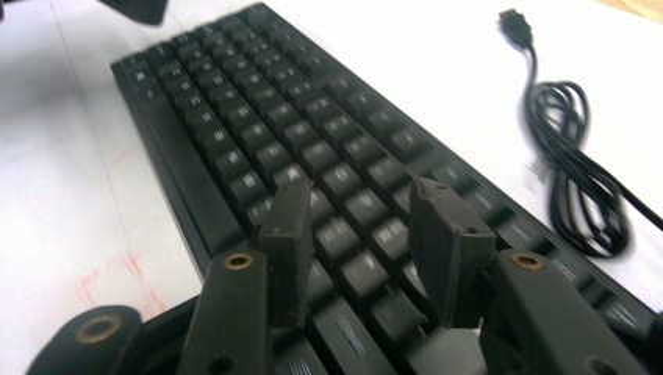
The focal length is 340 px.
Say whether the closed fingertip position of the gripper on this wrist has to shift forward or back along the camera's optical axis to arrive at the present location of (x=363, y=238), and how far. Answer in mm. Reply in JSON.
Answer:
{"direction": "forward", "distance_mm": 29}

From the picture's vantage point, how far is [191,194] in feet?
0.533

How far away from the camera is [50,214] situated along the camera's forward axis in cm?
18.2

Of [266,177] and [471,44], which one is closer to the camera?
[266,177]

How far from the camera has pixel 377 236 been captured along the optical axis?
0.138 metres

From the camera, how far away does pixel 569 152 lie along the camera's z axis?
169 millimetres

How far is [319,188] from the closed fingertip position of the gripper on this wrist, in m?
0.051

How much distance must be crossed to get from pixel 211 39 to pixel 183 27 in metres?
0.077

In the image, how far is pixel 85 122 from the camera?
0.744 feet

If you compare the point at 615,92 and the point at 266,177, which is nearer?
the point at 266,177

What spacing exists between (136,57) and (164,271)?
0.165 metres

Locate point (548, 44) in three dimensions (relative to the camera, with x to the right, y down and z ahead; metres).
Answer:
(0.161, -0.106, 0.248)

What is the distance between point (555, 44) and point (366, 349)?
26.0cm

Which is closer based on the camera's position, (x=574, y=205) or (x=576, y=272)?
(x=576, y=272)

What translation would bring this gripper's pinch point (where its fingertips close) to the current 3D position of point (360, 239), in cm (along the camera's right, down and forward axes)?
(0.3, 1.3, 2.7)

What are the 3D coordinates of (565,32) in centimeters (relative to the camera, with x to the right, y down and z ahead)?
(18.0, -12.0, 25.7)

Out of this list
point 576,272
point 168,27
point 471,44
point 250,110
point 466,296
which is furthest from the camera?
point 168,27

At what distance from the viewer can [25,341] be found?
0.143 m

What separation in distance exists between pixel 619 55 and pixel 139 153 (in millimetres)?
329

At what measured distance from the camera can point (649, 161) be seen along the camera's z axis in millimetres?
180

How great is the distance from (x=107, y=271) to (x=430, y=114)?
195mm

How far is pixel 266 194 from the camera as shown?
157mm

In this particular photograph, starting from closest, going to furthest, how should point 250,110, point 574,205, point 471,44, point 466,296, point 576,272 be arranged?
point 466,296 < point 576,272 < point 574,205 < point 250,110 < point 471,44

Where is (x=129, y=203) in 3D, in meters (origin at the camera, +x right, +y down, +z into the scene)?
(-0.109, 0.009, 0.184)

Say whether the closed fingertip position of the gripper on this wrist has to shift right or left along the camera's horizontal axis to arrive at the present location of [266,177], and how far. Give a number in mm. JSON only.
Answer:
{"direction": "left", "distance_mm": 40}

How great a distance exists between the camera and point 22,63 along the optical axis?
0.275 m

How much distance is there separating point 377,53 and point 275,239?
0.706 ft
